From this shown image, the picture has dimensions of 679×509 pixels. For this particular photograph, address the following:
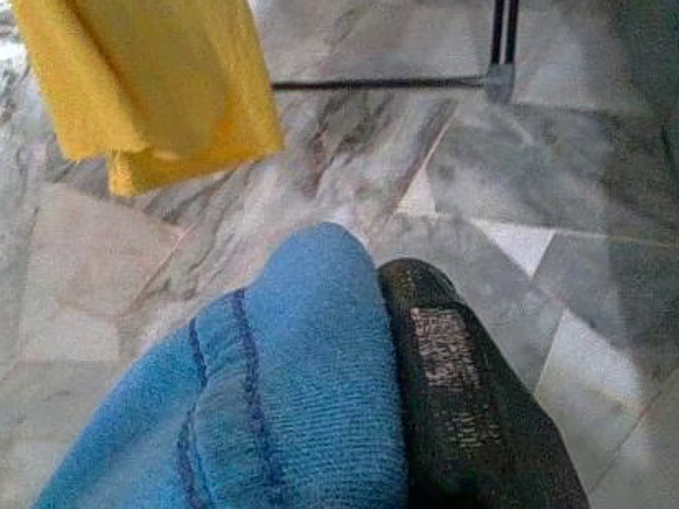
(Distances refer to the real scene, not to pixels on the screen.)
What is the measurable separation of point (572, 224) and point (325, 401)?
103.0cm

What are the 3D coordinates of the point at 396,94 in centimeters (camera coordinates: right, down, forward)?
(10.3, -29.3, 124.0)

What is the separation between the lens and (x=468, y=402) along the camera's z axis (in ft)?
0.21

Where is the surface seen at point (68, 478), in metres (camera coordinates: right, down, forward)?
(-0.039, 0.032, 0.094)

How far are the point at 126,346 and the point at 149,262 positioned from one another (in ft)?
0.50

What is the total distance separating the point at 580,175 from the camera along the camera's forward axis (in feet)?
3.57

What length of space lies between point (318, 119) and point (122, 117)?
59.5 cm

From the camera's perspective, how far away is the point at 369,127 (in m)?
1.19

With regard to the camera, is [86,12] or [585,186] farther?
[585,186]

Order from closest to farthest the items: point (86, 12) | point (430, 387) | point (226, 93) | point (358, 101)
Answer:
point (430, 387), point (86, 12), point (226, 93), point (358, 101)

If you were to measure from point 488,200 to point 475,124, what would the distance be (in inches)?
6.89

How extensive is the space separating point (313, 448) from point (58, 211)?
118.4cm

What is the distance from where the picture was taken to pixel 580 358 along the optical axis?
896mm

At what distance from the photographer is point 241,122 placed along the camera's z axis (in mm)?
858

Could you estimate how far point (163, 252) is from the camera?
1062 mm

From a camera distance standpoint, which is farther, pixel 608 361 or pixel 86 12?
pixel 608 361

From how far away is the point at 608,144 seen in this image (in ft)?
3.69

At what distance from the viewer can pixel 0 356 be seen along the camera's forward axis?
0.97m

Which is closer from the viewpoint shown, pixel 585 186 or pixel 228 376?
pixel 228 376

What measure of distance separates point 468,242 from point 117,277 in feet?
1.80

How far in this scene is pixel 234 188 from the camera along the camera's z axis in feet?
3.72

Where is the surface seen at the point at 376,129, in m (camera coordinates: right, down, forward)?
(0.064, -0.220, 1.188)

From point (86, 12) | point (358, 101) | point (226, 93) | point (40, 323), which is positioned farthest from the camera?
point (358, 101)
